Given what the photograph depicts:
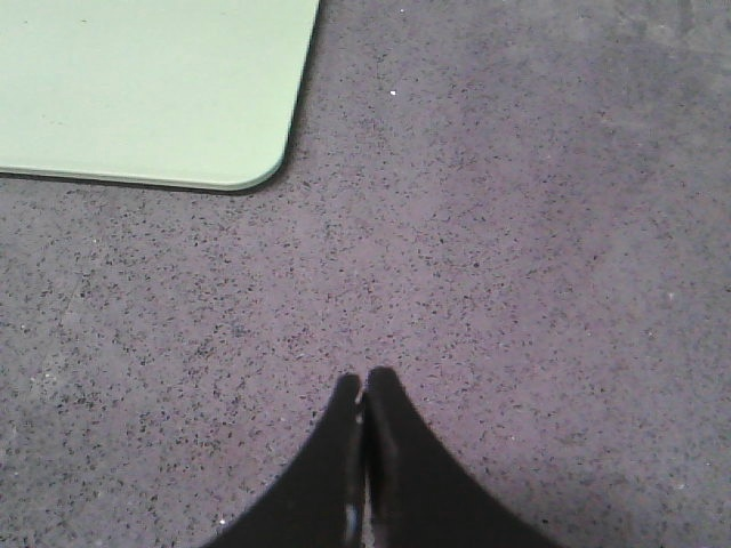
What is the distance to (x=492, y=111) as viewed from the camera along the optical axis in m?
0.424

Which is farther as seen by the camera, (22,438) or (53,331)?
(53,331)

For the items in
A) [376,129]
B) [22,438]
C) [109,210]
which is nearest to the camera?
[22,438]

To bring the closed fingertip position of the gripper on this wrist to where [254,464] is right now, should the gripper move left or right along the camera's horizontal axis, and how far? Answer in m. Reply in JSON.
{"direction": "left", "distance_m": 0.056}

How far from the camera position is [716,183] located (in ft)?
1.263

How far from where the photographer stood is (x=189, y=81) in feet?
1.425

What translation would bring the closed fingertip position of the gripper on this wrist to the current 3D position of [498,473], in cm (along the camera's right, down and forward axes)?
(6.3, 7.1, 15.9)

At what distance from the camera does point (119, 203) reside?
1.206ft

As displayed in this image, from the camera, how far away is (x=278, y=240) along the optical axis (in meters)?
0.353

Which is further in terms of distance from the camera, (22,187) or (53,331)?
(22,187)

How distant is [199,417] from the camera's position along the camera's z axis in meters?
0.289

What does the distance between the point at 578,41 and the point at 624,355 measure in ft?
0.943

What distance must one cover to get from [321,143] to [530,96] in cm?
16.7

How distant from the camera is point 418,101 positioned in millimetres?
429

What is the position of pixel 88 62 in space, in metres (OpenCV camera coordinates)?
(-0.214, -0.155, 0.444)

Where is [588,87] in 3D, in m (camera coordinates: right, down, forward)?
(0.176, -0.135, 0.440)

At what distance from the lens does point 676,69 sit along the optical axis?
0.454m

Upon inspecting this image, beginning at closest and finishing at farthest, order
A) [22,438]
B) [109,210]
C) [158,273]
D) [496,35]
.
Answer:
[22,438], [158,273], [109,210], [496,35]

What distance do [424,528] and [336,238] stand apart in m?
0.295

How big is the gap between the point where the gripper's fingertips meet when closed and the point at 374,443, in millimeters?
26

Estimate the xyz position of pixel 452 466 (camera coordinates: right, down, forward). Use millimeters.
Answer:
(13, 29, 79)

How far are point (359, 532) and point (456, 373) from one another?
24.8cm

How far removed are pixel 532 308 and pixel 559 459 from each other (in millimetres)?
85

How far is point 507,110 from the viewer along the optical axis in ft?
1.391

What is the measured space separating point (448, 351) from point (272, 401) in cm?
9.9

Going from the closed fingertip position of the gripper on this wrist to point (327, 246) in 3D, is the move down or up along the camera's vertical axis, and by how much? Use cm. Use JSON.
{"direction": "up", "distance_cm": 4.1}

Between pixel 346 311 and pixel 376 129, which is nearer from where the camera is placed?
pixel 346 311
